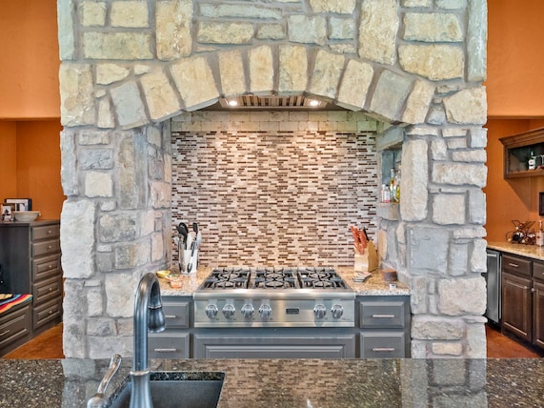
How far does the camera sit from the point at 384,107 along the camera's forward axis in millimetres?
2396

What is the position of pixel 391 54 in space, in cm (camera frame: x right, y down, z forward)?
(75, -93, 239)

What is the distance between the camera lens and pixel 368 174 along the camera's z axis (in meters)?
3.33

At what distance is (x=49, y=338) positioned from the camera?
436cm

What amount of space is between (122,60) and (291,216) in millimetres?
1764

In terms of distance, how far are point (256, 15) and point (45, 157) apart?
151 inches

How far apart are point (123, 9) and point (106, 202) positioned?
120cm

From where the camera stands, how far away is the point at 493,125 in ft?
16.5

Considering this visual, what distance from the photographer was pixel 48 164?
4944 millimetres

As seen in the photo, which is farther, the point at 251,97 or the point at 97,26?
the point at 251,97

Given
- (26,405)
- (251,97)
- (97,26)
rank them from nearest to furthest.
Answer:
(26,405)
(97,26)
(251,97)

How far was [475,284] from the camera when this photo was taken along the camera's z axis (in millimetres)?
2408

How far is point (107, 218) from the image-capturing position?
2.41 metres

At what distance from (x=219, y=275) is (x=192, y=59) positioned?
5.22 ft

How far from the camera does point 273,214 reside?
3340 millimetres

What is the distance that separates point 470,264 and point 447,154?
71 cm

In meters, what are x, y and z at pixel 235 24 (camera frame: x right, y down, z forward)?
(-0.22, -1.11, 2.37)

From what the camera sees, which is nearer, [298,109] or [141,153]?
[141,153]

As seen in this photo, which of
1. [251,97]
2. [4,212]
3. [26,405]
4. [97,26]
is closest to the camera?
[26,405]

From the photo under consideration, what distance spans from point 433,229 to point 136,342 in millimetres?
2010

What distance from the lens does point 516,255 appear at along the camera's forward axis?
404 centimetres

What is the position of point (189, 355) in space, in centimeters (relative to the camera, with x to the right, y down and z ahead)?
(-55, 101, 256)
